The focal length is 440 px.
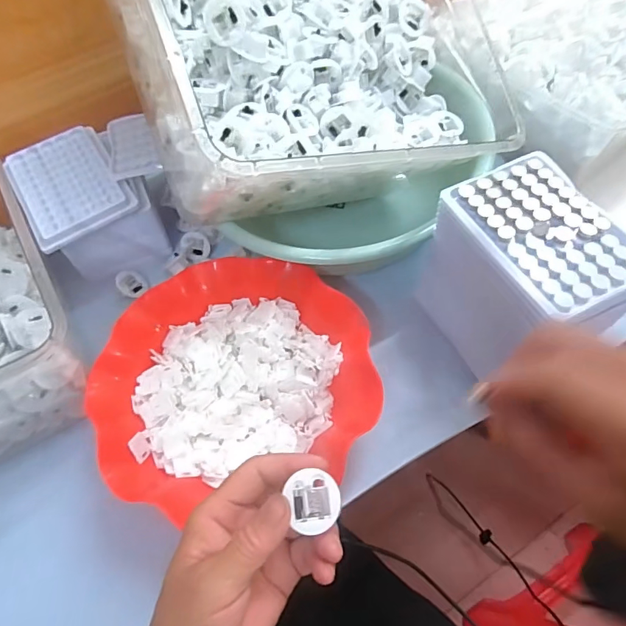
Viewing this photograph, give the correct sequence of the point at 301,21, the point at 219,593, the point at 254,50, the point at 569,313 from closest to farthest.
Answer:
the point at 219,593 < the point at 569,313 < the point at 254,50 < the point at 301,21

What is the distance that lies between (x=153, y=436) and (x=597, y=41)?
0.601m

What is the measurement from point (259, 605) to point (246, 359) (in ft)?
0.645

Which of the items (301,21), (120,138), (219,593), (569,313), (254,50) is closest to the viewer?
(219,593)

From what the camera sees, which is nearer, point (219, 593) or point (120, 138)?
point (219, 593)

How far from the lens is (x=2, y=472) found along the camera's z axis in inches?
14.77

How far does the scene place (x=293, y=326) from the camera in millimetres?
409

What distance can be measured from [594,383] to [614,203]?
580 mm

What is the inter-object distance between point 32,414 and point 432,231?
354 mm

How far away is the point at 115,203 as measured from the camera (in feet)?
1.377

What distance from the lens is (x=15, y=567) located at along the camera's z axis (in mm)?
352

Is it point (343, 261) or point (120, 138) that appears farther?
point (120, 138)

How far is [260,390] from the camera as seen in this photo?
1.291 feet

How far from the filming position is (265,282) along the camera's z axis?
0.412m

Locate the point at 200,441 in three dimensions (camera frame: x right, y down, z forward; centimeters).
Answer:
(-9.4, 10.7, 36.7)

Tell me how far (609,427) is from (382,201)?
1.261 feet

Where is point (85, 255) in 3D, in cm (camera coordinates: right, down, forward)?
(-23.3, -5.9, 45.4)

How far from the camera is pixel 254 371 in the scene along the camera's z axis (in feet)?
1.292

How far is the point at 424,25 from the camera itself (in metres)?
0.426

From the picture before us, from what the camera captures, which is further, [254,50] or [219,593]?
[254,50]

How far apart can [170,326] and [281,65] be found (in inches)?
9.99

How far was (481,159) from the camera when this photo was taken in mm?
411

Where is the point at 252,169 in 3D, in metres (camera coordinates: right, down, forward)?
(-0.035, -0.082, 0.253)
